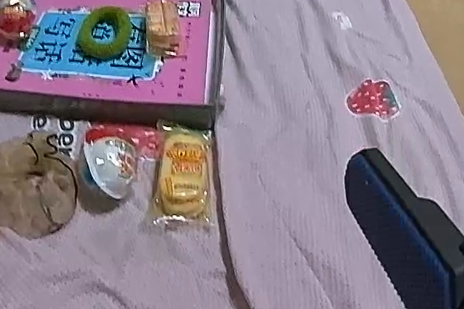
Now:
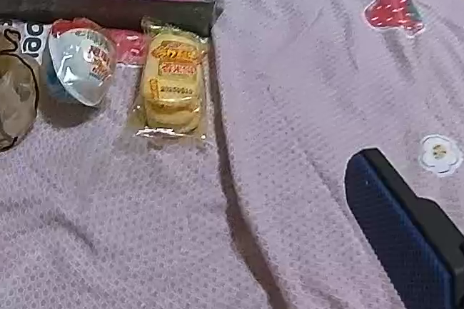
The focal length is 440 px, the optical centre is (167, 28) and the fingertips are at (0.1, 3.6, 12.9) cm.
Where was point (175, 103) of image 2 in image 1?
[185, 196]
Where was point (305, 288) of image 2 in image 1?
out of view
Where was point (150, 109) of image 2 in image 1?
[166, 201]
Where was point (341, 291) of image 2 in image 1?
out of view
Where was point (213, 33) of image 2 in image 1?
[216, 128]
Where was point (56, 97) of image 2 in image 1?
[92, 192]
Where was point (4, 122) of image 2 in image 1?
[51, 211]
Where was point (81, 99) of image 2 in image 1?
[112, 194]
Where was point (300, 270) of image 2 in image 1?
out of view
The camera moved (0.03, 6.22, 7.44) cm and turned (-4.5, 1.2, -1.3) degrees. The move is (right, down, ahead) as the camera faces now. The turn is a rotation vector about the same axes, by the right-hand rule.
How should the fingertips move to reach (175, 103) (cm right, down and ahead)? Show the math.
Same point in image 1: (185, 196)
Lens distortion: too large to triangulate
Depth by eye ≈ 27.0 cm
Right of the camera = (x - centre x) × depth / focal length = (175 - 167) × 27.0 / 440 = 0.5 cm
Down from the camera = (y - centre y) × depth / focal length = (103 - 28) × 27.0 / 440 = 4.6 cm
From the fingertips = (right, down, depth) - fingertips = (0.5, 4.6, 27.0) - (0.1, 3.6, 12.9) = (0.4, 1.0, 14.1) cm
Would the fingertips close on that exact spot? no
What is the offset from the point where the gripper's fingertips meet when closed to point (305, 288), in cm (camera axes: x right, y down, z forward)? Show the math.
Same point in image 1: out of view, so can't triangulate
Depth by eye ≈ 19.7 cm
Right of the camera ≈ 7.4 cm
Down from the camera ≈ 14.0 cm
From the fingertips = (right, down, depth) - fingertips = (7.4, 14.0, 19.7) - (0.1, 3.6, 12.9) = (7.3, 10.4, 6.8) cm
Would the fingertips close on that exact spot? no
